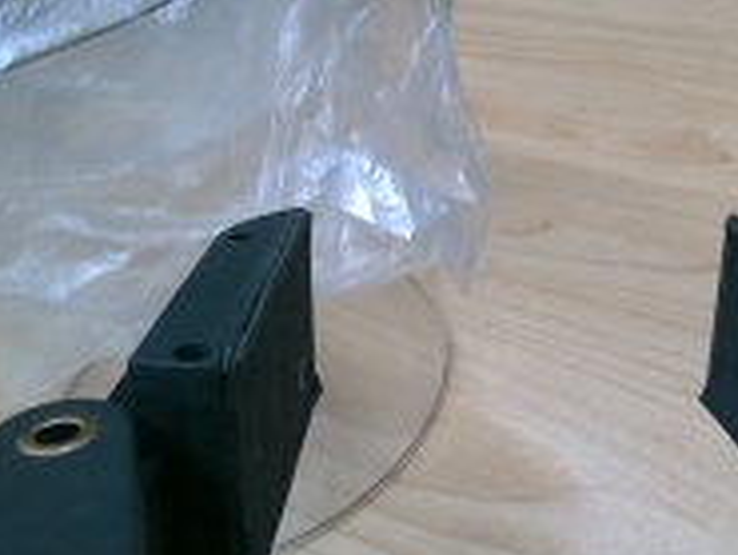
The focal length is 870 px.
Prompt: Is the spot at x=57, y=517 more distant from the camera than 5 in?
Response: no

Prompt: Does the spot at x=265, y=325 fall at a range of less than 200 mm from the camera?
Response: yes

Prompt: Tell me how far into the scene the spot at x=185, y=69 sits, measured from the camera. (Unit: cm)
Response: Around 15.5 cm.

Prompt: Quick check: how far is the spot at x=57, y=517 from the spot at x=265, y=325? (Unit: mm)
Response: It's about 26 mm.

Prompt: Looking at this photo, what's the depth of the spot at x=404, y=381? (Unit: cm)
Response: The depth is 29.0 cm.

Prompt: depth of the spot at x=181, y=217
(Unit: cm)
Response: The spot at x=181, y=217 sits about 16.7 cm away.

